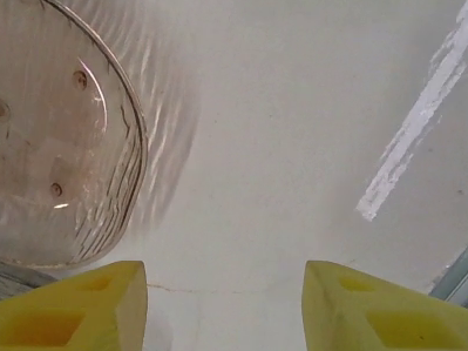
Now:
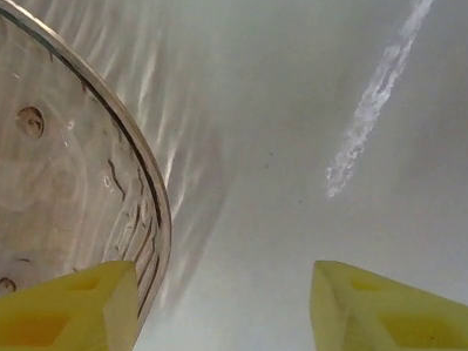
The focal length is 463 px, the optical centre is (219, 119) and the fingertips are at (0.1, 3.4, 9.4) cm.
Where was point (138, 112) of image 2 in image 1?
[140, 78]
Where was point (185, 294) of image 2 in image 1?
[168, 209]
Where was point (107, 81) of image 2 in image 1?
[122, 62]
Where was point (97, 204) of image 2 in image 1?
[113, 135]
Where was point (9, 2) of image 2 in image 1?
[73, 14]
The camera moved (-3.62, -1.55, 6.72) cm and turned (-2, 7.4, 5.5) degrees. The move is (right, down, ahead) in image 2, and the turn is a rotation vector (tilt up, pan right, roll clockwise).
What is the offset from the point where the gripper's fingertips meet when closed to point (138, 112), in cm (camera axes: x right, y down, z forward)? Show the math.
Match in image 1: (140, 78)
Lens distortion: small
Corrected for the turn = (140, 78) rotated by (2, -7.4, -5.5) degrees = (72, 71)
Disparity in x = 72 - 138 = -66 px
Pixels from centre = 72 - 219 = -147 px
Depth = (focal length * move right - pixels from centre * move ahead) / disparity = (463 * (-3.62) - (-147) * 6.72) / (-66) = (-1676.06 - (-987.84)) / (-66) = -688.22 / (-66) = 10.4 cm
Right of the camera = (x - centre x) * depth / focal length = (138 - 219) * 10.4 / 463 = -1.8 cm
Down from the camera = (y - centre y) * depth / focal length = (112 - 119) * 10.4 / 463 = -0.2 cm
Offset = (right, down, depth) - fingertips = (-1.8, -0.2, 10.4) - (0.1, 3.4, 9.4) = (-1.9, -3.6, 1.0) cm
Between the fingers? no
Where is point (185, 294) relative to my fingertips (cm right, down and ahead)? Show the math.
Match in image 1: (168, 209)
Lens distortion: small
Corrected for the turn = (168, 209) rotated by (2, -7.4, -5.5) degrees = (115, 202)
Disparity in y = 202 - 294 = -92 px
Pixels from centre = 202 - 119 = 83 px
Depth = (focal length * move down - pixels from centre * move ahead) / disparity = (463 * (-1.55) - 83 * 6.72) / (-92) = (-717.65 - 557.76) / (-92) = -1275.41 / (-92) = 13.9 cm
Right of the camera = (x - centre x) * depth / focal length = (185 - 219) * 13.9 / 463 = -1.0 cm
Down from the camera = (y - centre y) * depth / focal length = (294 - 119) * 13.9 / 463 = 5.3 cm
Offset = (right, down, depth) - fingertips = (-1.0, 5.3, 13.9) - (0.1, 3.4, 9.4) = (-1.1, 1.9, 4.5) cm
Between the fingers? no
